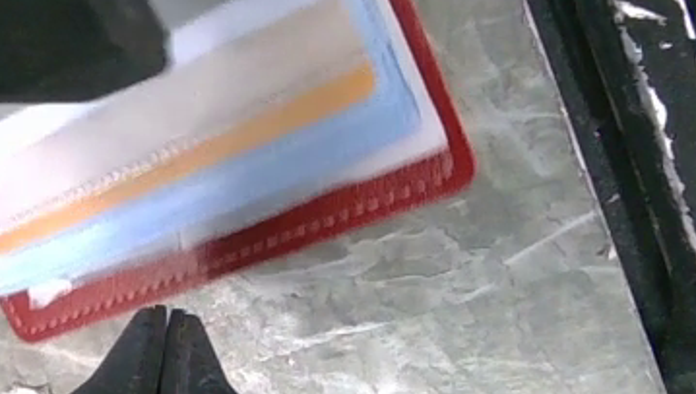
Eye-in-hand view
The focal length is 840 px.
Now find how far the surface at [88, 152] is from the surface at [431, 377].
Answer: 79 mm
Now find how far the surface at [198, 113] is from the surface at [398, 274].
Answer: 48 mm
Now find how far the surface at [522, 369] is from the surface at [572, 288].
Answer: 18 mm
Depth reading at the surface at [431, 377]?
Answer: 165 mm
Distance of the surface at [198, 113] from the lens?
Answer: 152 mm
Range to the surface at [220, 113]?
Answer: 151 mm
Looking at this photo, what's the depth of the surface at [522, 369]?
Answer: 162 mm
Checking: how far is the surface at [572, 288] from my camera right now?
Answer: 157 mm
